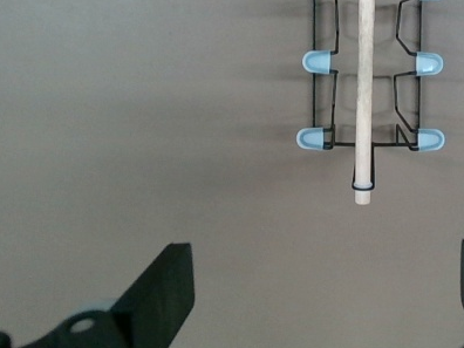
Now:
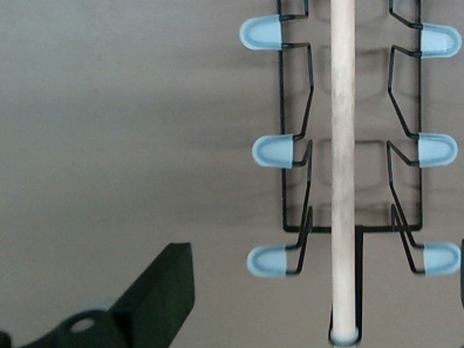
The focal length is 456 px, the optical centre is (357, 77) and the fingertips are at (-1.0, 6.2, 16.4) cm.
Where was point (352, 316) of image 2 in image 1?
[368, 172]
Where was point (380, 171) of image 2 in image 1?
[388, 100]
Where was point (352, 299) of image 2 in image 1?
[368, 159]
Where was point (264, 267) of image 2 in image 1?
[308, 143]
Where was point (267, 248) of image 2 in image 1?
[310, 130]
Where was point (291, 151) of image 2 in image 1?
[329, 62]
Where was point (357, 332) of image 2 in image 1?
[372, 185]
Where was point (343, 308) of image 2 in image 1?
[363, 164]
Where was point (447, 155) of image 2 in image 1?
[436, 67]
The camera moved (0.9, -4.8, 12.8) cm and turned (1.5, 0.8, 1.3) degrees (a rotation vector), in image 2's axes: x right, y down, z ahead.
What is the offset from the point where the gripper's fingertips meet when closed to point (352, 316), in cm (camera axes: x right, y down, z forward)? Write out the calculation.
Match in image 1: (368, 172)
Lens distortion: small
Corrected for the turn = (368, 172) rotated by (-1.5, -0.8, -1.3) degrees = (364, 184)
Disparity in y = 184 - 316 = -132 px
Pixels from centre = 184 - 77 = 107 px
Depth = (focal length × move down - pixels from centre × move ahead) / disparity = (456 × (-4.8) - 107 × 12.8) / (-132) = (-2188.8 - 1369.6) / (-132) = -3558.4 / (-132) = 27.0 cm
Right of the camera = (x - centre x) × depth / focal length = (352 - 357) × 27.0 / 456 = -0.3 cm
Down from the camera = (y - centre y) × depth / focal length = (316 - 77) × 27.0 / 456 = 14.2 cm
Offset = (right, down, depth) - fingertips = (-0.3, 14.2, 27.0) - (-1.0, 6.2, 16.4) = (0.7, 8.0, 10.6) cm
Would the fingertips close on that exact spot? no
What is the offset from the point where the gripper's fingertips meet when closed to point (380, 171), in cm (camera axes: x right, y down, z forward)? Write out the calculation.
Match in image 1: (388, 100)
Lens distortion: small
Corrected for the turn = (388, 100) rotated by (-1.5, -0.8, -1.3) degrees = (382, 111)
Disparity in y = 111 - 171 = -60 px
Pixels from centre = 111 - 77 = 34 px
Depth = (focal length × move down - pixels from centre × move ahead) / disparity = (456 × (-4.8) - 34 × 12.8) / (-60) = (-2188.8 - 435.2) / (-60) = -2624 / (-60) = 43.7 cm
Right of the camera = (x - centre x) × depth / focal length = (380 - 357) × 43.7 / 456 = 2.2 cm
Down from the camera = (y - centre y) × depth / focal length = (171 - 77) × 43.7 / 456 = 9.0 cm
Offset = (right, down, depth) - fingertips = (2.2, 9.0, 43.7) - (-1.0, 6.2, 16.4) = (3.2, 2.8, 27.3) cm
Would the fingertips close on that exact spot? no
